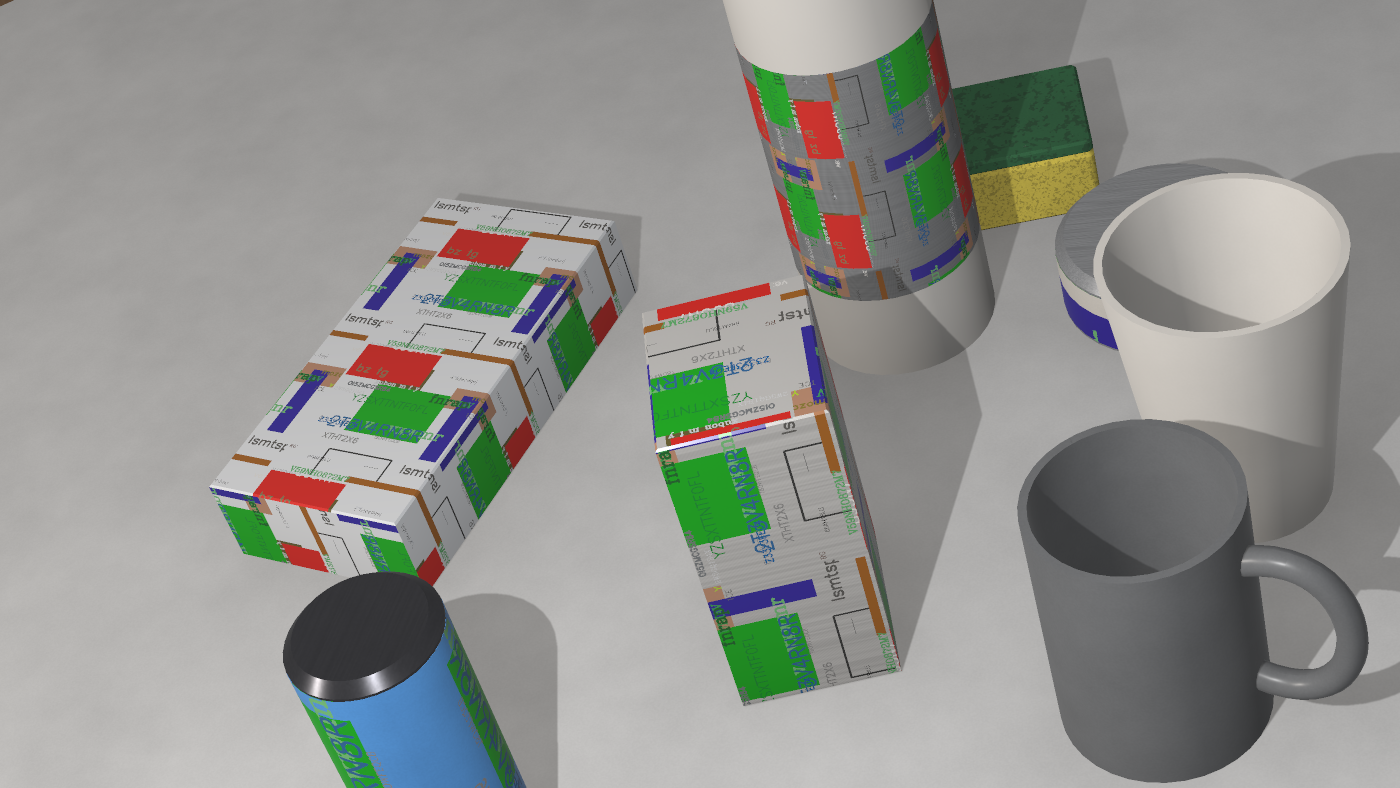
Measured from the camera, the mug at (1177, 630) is 77.6 centimetres away.
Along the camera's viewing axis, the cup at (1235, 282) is 89.5 centimetres out.
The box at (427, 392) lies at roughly 100.2 centimetres from the camera.
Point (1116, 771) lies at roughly 83.1 centimetres from the camera.
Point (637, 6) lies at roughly 125.1 centimetres from the camera.
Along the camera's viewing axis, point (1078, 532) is 83.6 centimetres out.
